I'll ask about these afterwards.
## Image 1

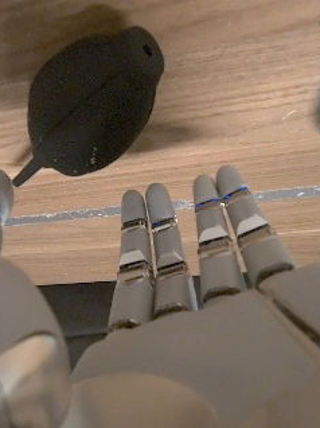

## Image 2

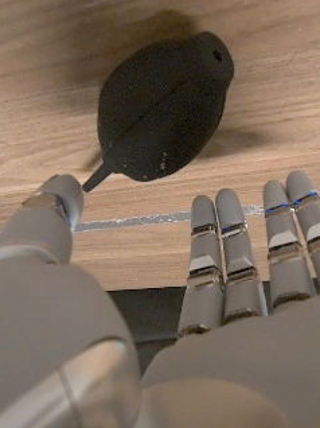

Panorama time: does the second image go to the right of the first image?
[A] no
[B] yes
[A] no
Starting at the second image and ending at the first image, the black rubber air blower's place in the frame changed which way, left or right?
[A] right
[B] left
[B] left
